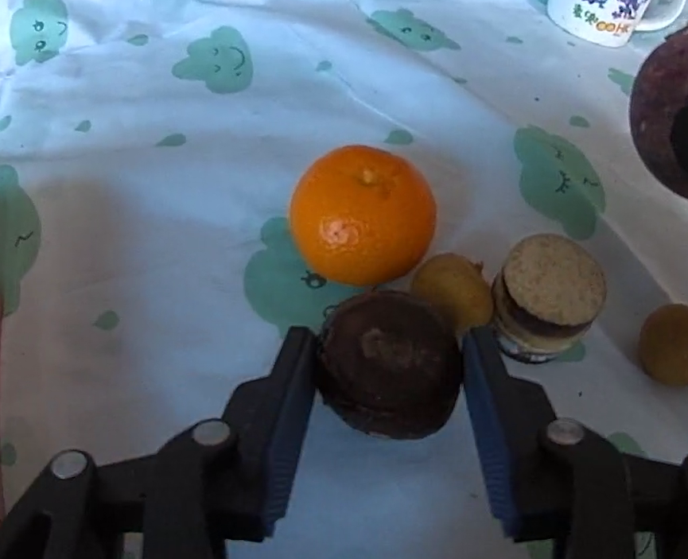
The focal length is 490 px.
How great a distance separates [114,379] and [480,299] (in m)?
0.109

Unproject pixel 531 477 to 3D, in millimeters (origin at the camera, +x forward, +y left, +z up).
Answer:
(72, -30, -34)

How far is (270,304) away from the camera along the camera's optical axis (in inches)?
6.01

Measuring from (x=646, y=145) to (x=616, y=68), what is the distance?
24.1cm

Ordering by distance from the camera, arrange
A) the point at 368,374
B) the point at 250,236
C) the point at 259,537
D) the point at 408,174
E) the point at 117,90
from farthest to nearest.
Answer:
the point at 117,90
the point at 250,236
the point at 408,174
the point at 368,374
the point at 259,537

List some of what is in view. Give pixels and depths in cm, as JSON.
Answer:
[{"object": "round yellow-brown fruit", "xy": [675, 343], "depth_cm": 13.1}, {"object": "biscuit sandwich", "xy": [550, 296], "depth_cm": 12.8}, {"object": "green-patterned cloth", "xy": [163, 71], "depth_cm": 23.1}, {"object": "small yellow fruit", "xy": [452, 287], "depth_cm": 13.5}, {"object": "dark brown round cake", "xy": [389, 362], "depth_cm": 11.0}]

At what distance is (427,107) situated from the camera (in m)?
0.215

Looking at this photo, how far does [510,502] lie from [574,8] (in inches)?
14.15

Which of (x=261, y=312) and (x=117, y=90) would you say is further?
(x=117, y=90)

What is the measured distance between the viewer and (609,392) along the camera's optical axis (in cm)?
13.9

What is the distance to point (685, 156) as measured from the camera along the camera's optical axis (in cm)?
9.0

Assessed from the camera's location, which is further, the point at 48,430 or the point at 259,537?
the point at 48,430

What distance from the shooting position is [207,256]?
0.162 meters

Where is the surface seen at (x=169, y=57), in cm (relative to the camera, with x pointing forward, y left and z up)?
(24.1, 10.1, 12.1)

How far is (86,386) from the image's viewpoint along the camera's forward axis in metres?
0.130

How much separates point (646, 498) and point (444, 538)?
0.204ft

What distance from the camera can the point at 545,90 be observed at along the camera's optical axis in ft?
0.805

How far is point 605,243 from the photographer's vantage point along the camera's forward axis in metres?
0.172
